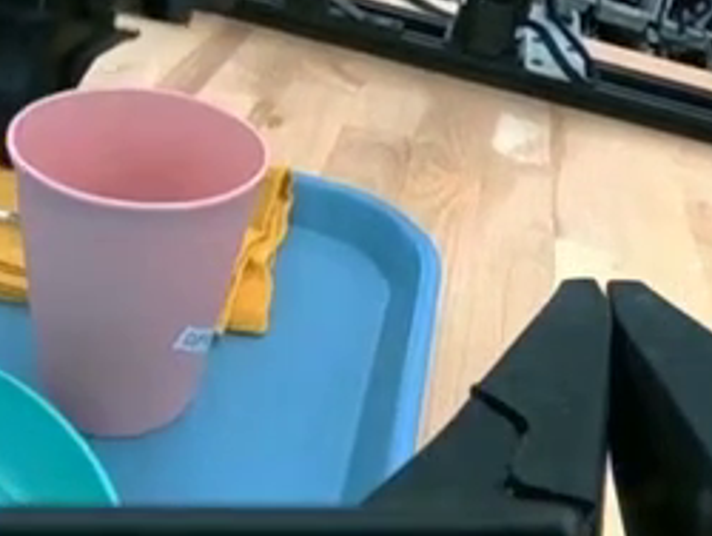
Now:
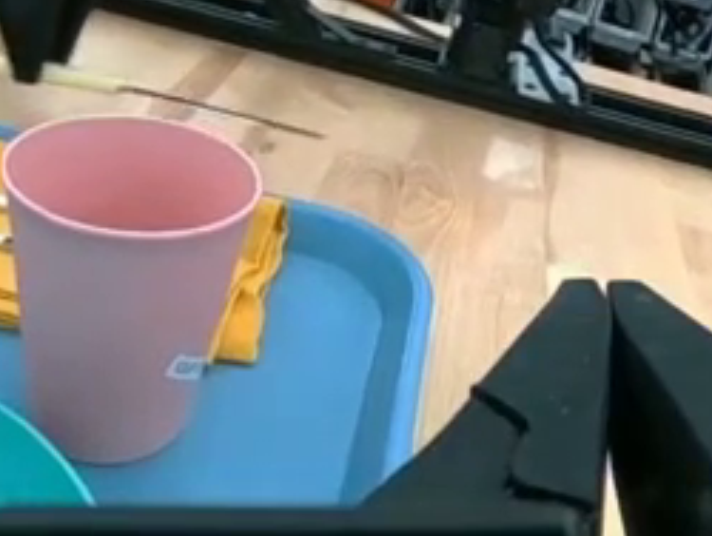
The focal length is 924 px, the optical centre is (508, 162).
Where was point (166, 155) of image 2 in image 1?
[174, 127]
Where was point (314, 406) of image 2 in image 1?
[323, 379]
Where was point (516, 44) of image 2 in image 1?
[524, 20]
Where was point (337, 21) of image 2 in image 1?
out of view
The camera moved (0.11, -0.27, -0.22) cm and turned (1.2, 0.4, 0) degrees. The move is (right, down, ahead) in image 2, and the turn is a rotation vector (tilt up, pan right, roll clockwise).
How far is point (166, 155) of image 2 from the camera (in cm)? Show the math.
Match in image 1: (174, 127)
Lens distortion: small
With the camera's turn undone = (174, 127) rotated by (-1.2, -0.4, 0) degrees = (167, 146)
Parallax in y = 146 - 155 = -9 px, too small to triangulate
Estimated depth ≈ 34.3 cm
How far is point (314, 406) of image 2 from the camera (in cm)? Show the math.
Match in image 1: (323, 379)
Lens distortion: small
With the camera's turn undone = (323, 379) rotated by (-1.2, -0.4, 0) degrees = (315, 400)
Parallax in y = 400 - 406 = -6 px, too small to triangulate
Estimated depth ≈ 38.6 cm
